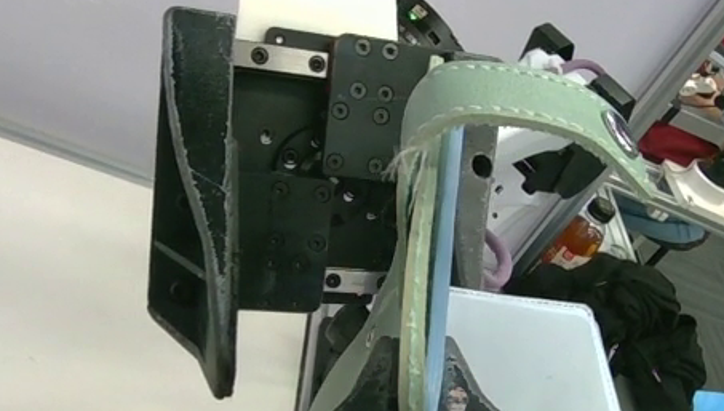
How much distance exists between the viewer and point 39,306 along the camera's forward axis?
69.2 centimetres

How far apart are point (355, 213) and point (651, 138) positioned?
1492 mm

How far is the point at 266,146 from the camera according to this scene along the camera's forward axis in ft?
0.83

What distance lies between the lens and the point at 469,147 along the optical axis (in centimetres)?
23.8

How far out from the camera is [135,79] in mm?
873

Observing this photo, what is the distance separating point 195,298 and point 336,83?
0.288 ft

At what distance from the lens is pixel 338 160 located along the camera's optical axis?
0.25 meters

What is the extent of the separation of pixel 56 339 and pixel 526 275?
0.61 m

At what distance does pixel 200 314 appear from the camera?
0.21m

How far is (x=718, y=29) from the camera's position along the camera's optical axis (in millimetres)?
784

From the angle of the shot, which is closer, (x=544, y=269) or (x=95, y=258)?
(x=95, y=258)

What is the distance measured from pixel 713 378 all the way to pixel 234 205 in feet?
9.10

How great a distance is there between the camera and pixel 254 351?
0.75 metres

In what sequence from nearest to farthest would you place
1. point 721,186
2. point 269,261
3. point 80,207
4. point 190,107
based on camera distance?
point 190,107 → point 269,261 → point 80,207 → point 721,186

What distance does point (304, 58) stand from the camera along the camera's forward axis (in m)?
0.25

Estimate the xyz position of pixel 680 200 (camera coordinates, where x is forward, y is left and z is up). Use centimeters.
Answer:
(144.0, -68.8, 1.1)

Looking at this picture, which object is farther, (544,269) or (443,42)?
(544,269)

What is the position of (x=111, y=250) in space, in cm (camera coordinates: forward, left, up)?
(77.9, 27.1, -5.0)

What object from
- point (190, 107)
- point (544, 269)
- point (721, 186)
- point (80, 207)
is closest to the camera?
point (190, 107)

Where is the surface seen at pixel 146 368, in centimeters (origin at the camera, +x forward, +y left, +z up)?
(68.9, 21.0, -16.1)

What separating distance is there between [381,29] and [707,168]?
1.42m

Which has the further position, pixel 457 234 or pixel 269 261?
pixel 269 261

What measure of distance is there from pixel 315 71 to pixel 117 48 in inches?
26.24
